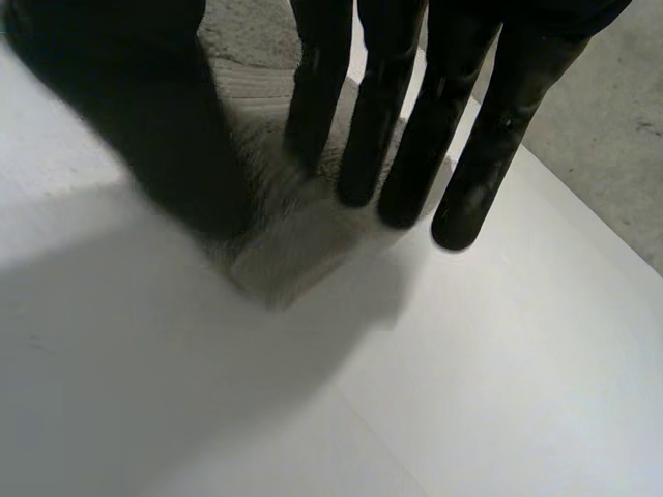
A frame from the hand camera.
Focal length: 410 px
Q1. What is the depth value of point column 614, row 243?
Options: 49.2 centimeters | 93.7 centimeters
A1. 49.2 centimeters

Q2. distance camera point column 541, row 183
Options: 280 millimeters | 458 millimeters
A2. 458 millimeters

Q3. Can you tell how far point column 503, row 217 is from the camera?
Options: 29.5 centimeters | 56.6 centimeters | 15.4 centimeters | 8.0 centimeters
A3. 29.5 centimeters

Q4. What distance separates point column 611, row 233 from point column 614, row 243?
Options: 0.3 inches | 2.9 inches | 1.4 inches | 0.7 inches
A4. 1.4 inches

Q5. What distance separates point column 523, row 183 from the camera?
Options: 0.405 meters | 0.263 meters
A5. 0.405 meters

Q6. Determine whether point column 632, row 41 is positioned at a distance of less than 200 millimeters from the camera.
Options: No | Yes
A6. No

